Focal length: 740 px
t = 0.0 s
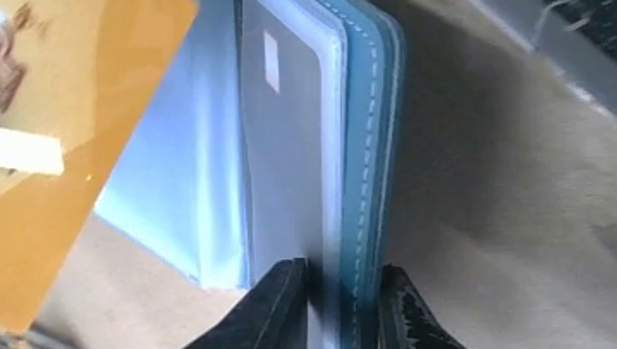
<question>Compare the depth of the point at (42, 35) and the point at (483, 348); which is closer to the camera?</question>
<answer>The point at (42, 35)</answer>
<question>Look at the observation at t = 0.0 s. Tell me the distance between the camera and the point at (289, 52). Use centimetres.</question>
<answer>13 centimeters</answer>
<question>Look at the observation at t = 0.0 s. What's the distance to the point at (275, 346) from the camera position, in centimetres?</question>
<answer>10 centimeters</answer>
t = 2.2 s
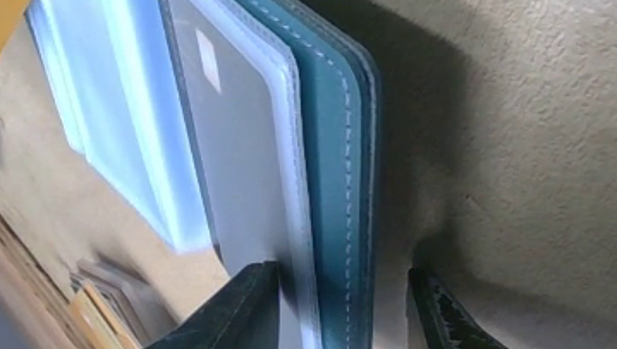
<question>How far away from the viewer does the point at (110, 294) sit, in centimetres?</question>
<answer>30 centimeters</answer>
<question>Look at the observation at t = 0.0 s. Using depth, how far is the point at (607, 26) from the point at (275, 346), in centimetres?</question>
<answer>8 centimeters</answer>
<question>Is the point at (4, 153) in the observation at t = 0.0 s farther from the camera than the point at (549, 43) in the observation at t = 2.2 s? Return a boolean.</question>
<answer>True</answer>
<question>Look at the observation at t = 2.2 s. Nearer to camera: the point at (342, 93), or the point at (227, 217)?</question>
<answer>The point at (342, 93)</answer>
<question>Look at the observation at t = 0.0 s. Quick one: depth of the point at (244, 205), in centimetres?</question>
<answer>19 centimeters</answer>
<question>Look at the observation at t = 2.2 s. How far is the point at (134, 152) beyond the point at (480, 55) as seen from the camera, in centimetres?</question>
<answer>9 centimeters</answer>
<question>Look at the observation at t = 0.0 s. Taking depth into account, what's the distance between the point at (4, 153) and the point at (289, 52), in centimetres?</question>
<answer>6 centimeters</answer>
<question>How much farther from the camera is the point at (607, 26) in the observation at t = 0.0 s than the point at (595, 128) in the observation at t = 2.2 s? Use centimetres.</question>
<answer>4 centimeters</answer>
